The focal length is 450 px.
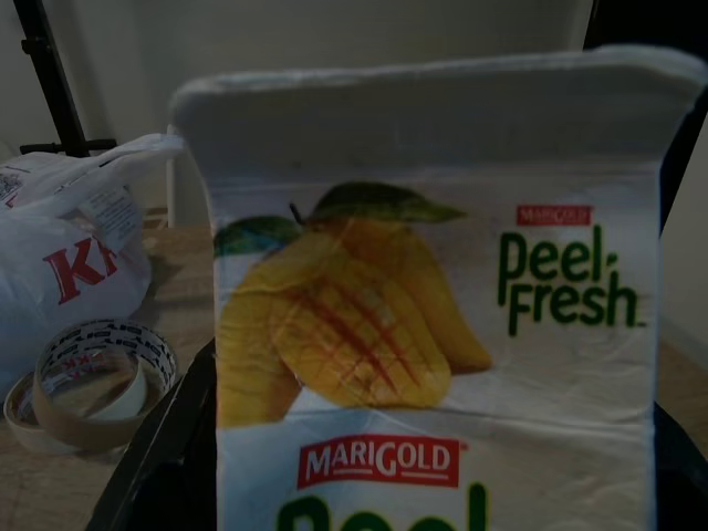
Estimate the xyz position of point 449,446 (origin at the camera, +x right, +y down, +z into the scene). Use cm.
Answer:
(1.3, 2.6, 6.1)

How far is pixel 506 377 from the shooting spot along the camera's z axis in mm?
61

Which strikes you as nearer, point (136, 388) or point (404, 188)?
point (404, 188)

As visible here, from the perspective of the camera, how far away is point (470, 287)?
61mm

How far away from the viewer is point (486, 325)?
6.1 cm

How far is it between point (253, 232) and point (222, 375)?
2.1 centimetres

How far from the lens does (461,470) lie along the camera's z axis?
6.1 centimetres

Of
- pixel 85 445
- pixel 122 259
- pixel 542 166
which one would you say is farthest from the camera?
pixel 122 259

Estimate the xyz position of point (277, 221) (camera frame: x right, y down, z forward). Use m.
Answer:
(-0.011, -0.005, 0.062)

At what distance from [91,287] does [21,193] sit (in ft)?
0.371

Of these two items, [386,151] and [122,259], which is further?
[122,259]

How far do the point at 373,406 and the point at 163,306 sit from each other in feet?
1.417

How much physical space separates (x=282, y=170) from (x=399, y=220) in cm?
1.7

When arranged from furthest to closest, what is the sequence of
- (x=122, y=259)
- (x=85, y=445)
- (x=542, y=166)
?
(x=122, y=259) > (x=85, y=445) > (x=542, y=166)

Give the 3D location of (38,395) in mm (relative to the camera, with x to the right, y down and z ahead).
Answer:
(-207, 89, 291)

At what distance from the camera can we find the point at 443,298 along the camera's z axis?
62mm

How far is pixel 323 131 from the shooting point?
5.8 cm

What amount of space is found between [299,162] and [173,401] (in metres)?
0.040

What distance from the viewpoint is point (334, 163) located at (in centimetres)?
6.0

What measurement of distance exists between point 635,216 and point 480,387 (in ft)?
0.100

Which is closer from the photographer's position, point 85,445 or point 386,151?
point 386,151

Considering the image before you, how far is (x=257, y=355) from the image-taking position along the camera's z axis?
6.2 cm

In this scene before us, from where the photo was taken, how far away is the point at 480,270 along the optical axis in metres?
0.061
